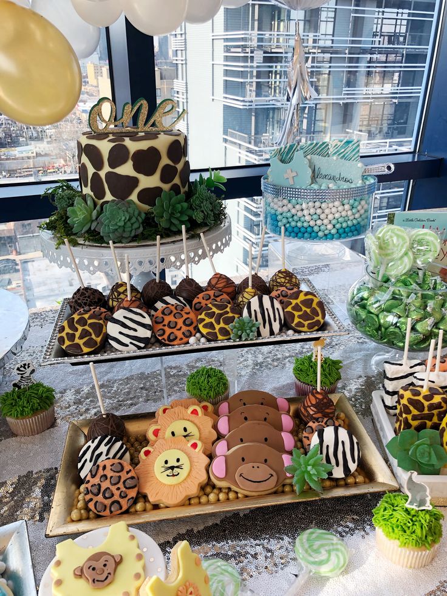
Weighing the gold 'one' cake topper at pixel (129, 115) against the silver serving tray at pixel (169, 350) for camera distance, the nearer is the silver serving tray.
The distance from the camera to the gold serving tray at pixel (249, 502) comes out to 78 cm.
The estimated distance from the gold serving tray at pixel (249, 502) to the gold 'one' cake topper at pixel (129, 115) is 60 cm.
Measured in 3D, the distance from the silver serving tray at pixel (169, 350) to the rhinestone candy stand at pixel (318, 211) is 48 cm.
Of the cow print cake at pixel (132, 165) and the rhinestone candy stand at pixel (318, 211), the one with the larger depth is the rhinestone candy stand.
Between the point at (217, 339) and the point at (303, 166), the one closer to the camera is the point at (217, 339).
